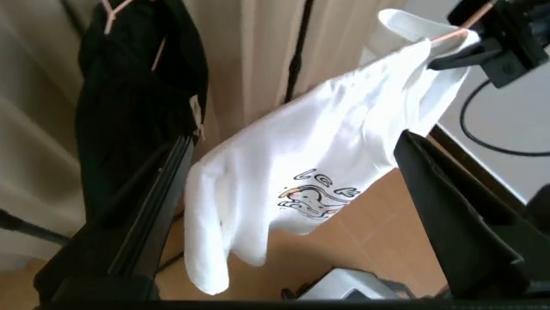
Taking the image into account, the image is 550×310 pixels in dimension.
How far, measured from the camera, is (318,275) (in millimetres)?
1229

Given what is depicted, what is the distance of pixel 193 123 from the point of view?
57.4 cm

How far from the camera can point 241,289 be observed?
1.201 m

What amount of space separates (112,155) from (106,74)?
10.8cm

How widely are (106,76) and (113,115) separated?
5.2cm

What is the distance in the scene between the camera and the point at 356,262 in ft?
4.114

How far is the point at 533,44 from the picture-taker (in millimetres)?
274

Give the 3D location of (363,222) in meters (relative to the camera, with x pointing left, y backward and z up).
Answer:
(-0.439, -1.349, -0.323)

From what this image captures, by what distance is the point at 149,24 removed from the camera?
1.594 ft

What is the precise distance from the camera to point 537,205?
0.491 metres

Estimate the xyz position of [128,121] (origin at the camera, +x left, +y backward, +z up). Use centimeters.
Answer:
(20.3, -39.3, 4.8)

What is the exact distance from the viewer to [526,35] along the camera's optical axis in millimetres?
273

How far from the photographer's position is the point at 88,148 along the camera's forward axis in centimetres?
35.4

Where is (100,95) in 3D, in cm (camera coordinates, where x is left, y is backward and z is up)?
(22.4, -36.1, 7.9)
